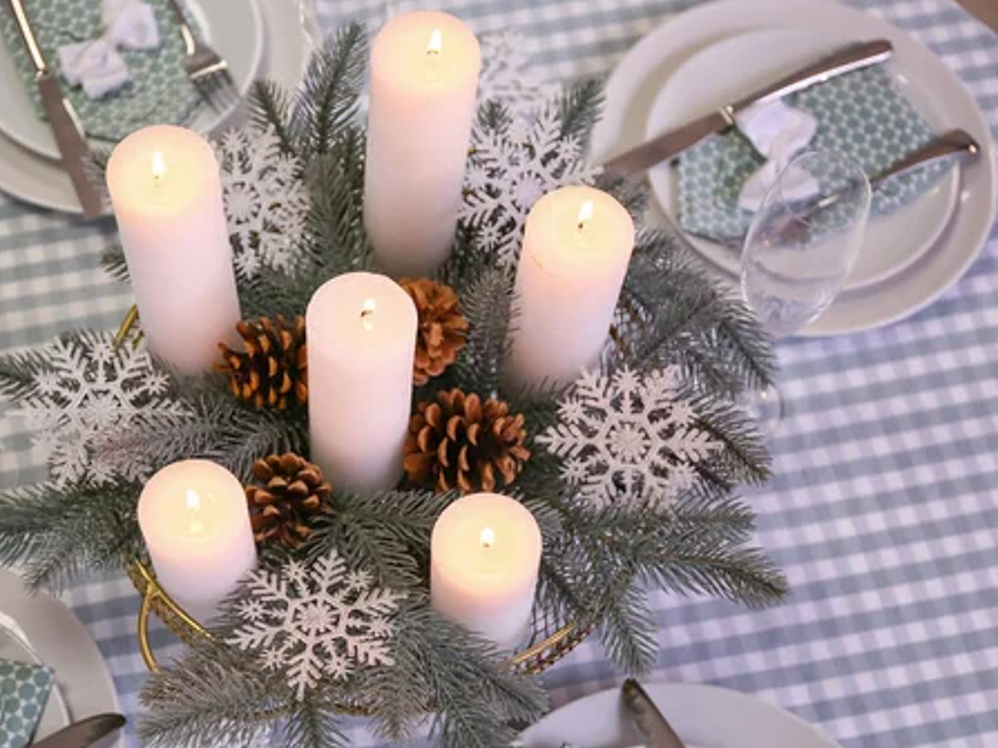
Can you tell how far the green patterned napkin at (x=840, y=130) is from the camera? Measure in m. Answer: Around 1.410 m
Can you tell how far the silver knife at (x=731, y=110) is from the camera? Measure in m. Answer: Around 1.405 m
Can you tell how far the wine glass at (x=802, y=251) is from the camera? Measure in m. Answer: Around 1.279 m
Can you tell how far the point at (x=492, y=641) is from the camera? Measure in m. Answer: Around 1.123 m
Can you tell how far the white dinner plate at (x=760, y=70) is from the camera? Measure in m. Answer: Around 1.440 m
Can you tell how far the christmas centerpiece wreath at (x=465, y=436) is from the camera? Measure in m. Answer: Around 1.149 m
